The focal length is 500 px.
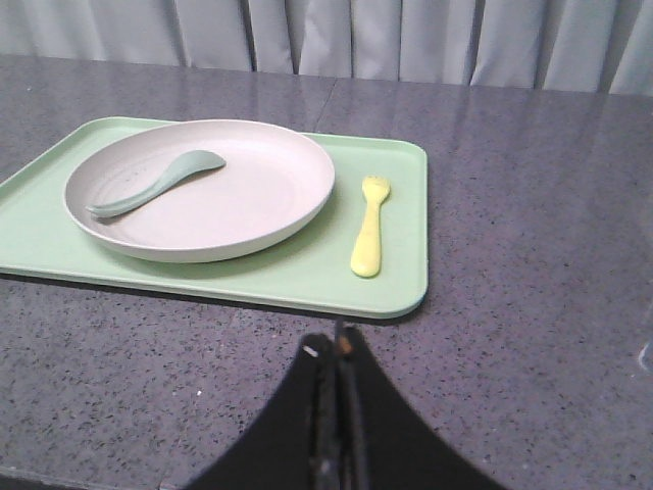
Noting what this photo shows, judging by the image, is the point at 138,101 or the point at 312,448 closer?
the point at 312,448

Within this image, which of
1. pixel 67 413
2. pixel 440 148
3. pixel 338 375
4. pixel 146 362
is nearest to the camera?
pixel 338 375

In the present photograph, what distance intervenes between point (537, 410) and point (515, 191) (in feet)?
0.822

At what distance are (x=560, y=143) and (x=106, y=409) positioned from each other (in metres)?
0.524

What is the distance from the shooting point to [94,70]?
0.760 m

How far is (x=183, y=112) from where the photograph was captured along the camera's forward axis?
63.5cm

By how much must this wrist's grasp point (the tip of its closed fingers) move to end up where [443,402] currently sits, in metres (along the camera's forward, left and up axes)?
(0.170, -0.065, -0.064)

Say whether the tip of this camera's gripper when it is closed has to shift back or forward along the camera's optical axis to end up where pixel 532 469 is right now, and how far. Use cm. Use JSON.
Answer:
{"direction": "forward", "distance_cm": 13.8}

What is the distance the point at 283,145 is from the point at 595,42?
1.549ft

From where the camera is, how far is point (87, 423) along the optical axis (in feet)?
0.900

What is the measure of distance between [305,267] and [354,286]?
0.137 feet

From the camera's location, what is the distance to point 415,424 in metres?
0.076

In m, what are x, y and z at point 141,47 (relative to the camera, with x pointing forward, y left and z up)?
(0.788, 0.283, 0.289)

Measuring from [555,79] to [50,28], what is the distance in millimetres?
766

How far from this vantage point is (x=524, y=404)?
0.286 meters

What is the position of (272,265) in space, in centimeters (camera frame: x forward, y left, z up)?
(38.2, 3.8, -2.5)

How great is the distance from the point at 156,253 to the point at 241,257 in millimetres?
65

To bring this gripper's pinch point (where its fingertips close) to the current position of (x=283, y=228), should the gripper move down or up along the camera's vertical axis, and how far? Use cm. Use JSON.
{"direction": "up", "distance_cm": 3.6}

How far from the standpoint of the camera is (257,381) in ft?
0.975

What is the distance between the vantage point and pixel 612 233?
42.5cm

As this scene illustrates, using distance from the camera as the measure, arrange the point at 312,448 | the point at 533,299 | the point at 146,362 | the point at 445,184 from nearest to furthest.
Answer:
the point at 312,448 → the point at 146,362 → the point at 533,299 → the point at 445,184

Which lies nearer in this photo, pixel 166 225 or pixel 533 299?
pixel 533 299

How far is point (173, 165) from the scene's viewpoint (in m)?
0.476

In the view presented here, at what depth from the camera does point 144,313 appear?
34.2cm

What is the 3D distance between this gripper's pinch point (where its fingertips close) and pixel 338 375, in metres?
0.025

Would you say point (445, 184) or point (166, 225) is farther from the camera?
point (445, 184)

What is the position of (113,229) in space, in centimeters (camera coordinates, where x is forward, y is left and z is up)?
(41.1, 17.0, 0.3)
